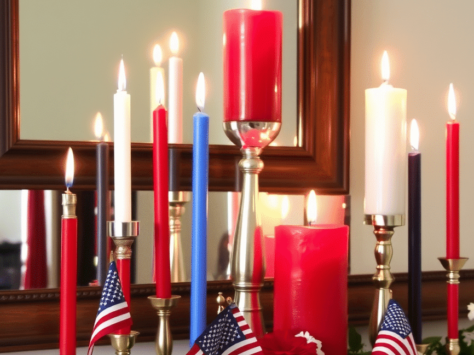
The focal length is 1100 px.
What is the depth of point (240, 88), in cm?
137.3
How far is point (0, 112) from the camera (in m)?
1.367
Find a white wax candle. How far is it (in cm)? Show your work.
Pixel: (121, 149)
Opposite edges: (121, 58), (121, 221)
Size in pixels = 221 - 58 = 163 px
Physical size ≈ 19.1 cm
Distance from the camera = focal length * physical size / size in pixels = 1100 * 19.1 / 163 = 128.9 cm
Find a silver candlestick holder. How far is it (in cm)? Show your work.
Pixel: (249, 219)
Opposite edges: (251, 121), (253, 331)
Size in pixels = sqrt((253 - 251)^2 + (331 - 121)^2) = 210 px
Physical size ≈ 26.5 cm
Distance from the camera = focal length * physical size / size in pixels = 1100 * 26.5 / 210 = 138.8 cm
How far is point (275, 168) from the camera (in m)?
1.509
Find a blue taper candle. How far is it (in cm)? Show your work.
Pixel: (199, 214)
Opposite edges: (191, 343), (201, 72)
Size in pixels = sqrt((201 - 191)^2 + (343 - 72)^2) = 271 px
Physical size ≈ 32.8 cm
Distance from the camera = focal length * physical size / size in pixels = 1100 * 32.8 / 271 = 133.1 cm
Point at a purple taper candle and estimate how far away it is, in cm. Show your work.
Pixel: (415, 234)
Opposite edges: (413, 120), (416, 343)
Size in pixels = sqrt((416 - 413)^2 + (343 - 120)^2) = 223 px
Physical size ≈ 28.9 cm
Distance from the camera = focal length * physical size / size in pixels = 1100 * 28.9 / 223 = 142.6 cm
